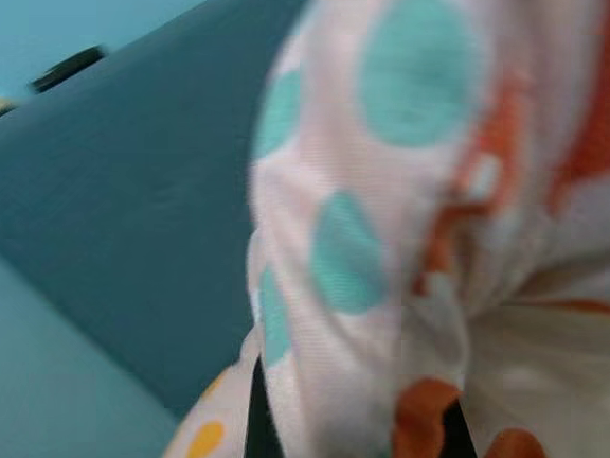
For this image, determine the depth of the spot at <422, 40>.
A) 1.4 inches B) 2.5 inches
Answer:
B) 2.5 inches
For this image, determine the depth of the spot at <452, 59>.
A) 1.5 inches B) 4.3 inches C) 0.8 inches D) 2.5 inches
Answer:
D) 2.5 inches
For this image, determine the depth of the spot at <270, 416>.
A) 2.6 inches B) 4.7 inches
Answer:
A) 2.6 inches
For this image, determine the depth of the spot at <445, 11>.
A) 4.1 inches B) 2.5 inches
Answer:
B) 2.5 inches
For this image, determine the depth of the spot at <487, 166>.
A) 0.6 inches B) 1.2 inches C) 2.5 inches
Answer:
C) 2.5 inches
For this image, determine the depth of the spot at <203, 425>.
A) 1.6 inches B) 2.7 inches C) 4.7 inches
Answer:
C) 4.7 inches
